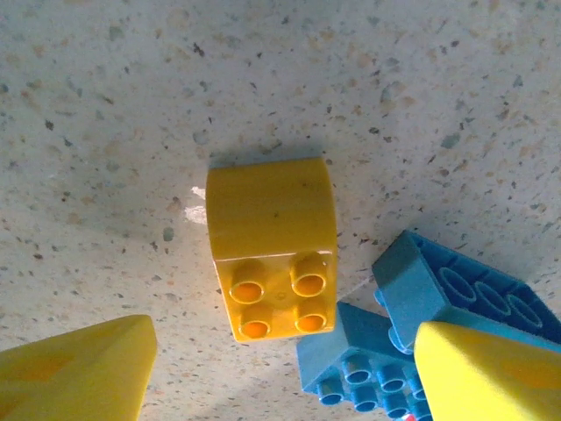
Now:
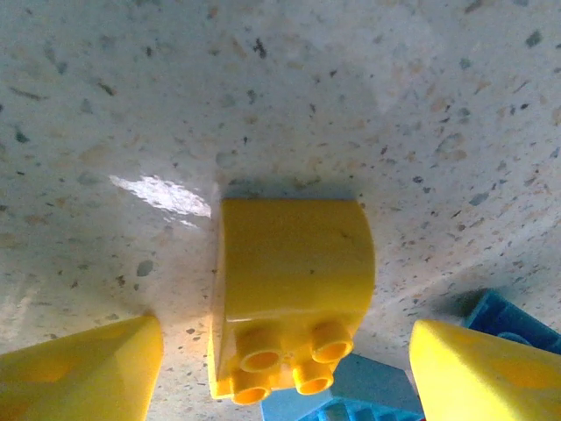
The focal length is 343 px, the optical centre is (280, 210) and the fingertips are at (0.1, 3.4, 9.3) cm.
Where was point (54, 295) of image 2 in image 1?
[112, 260]
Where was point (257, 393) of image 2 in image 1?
[260, 327]
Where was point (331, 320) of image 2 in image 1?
[305, 258]
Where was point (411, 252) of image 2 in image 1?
[399, 202]
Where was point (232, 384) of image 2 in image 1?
[240, 320]
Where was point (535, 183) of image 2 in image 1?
[510, 116]
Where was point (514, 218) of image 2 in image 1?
[505, 156]
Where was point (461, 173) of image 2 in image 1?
[417, 118]
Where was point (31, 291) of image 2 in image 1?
[97, 257]
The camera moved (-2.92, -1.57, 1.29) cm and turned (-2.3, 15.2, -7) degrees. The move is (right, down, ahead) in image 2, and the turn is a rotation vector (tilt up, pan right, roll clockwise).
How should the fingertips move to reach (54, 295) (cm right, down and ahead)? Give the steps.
Same point in image 1: (112, 260)
Lens distortion: small
Corrected for the turn = (112, 260) rotated by (2.3, -15.2, 7) degrees = (-25, 223)
Disparity in x = -25 − 54 = -79 px
Pixels from centre = -25 − 280 = -305 px
Depth = (focal length × move right − pixels from centre × move ahead) ÷ disparity = (343 × (-2.92) − (-305) × 1.29) ÷ (-79) = (-1001.56 − (-393.45)) ÷ (-79) = -608.11 ÷ (-79) = 7.7 cm
Right of the camera = (x − centre x) × depth ÷ focal length = (54 − 280) × 7.7 ÷ 343 = -5.1 cm
Down from the camera = (y − centre y) × depth ÷ focal length = (295 − 210) × 7.7 ÷ 343 = 1.9 cm
Offset = (right, down, depth) − fingertips = (-5.1, 1.9, 7.7) − (0.1, 3.4, 9.3) = (-5.2, -1.5, -1.6) cm
If I closed now, would that point be between the fingertips? no
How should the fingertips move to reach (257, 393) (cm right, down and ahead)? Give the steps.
Same point in image 1: (260, 327)
Lens distortion: small
Corrected for the turn = (260, 327) rotated by (2.3, -15.2, 7) degrees = (152, 309)
Disparity in x = 152 − 257 = -105 px
Pixels from centre = 152 − 280 = -128 px
Depth = (focal length × move right − pixels from centre × move ahead) ÷ disparity = (343 × (-2.92) − (-128) × 1.29) ÷ (-105) = (-1001.56 − (-165.12)) ÷ (-105) = -836.44 ÷ (-105) = 8.0 cm
Right of the camera = (x − centre x) × depth ÷ focal length = (257 − 280) × 8.0 ÷ 343 = -0.5 cm
Down from the camera = (y − centre y) × depth ÷ focal length = (393 − 210) × 8.0 ÷ 343 = 4.3 cm
Offset = (right, down, depth) − fingertips = (-0.5, 4.3, 8.0) − (0.1, 3.4, 9.3) = (-0.6, 0.9, -1.3) cm
If I closed now, would that point be between the fingertips? yes
